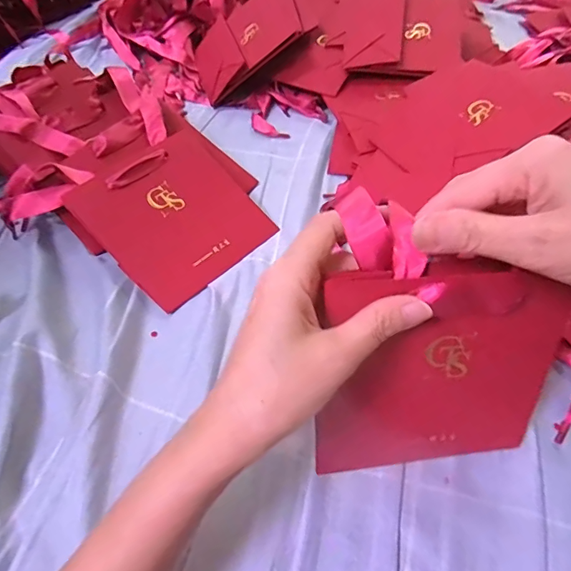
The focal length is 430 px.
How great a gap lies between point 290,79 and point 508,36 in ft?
1.357

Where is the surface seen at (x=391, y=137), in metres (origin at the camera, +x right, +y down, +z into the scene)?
(0.113, -0.157, 0.466)

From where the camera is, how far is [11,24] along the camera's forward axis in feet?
2.295

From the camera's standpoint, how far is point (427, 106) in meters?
0.467

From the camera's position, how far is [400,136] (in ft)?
1.514

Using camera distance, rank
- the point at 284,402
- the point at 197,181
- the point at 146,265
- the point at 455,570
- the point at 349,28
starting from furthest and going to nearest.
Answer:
the point at 349,28 > the point at 197,181 > the point at 146,265 > the point at 455,570 > the point at 284,402

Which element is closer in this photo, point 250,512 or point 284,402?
point 284,402

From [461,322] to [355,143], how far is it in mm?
311

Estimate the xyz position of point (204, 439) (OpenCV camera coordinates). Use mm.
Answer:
(-35, 68, 189)

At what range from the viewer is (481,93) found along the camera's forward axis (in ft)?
1.434

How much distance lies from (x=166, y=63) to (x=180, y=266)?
38.4cm

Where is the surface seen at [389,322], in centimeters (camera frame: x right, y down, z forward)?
(4.9, 1.7, 20.3)

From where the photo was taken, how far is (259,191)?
0.470 metres

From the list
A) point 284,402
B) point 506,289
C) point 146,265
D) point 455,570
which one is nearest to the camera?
point 284,402

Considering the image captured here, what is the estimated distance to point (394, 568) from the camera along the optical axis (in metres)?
0.247

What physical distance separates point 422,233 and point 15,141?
1.287 feet

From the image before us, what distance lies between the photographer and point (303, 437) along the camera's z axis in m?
0.295

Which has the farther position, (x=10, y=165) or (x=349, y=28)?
(x=349, y=28)

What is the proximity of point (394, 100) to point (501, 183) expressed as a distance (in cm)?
34.6

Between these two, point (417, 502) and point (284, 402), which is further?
point (417, 502)

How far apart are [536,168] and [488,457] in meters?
0.196

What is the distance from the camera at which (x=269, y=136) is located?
53.3cm

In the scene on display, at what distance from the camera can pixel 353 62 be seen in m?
0.534
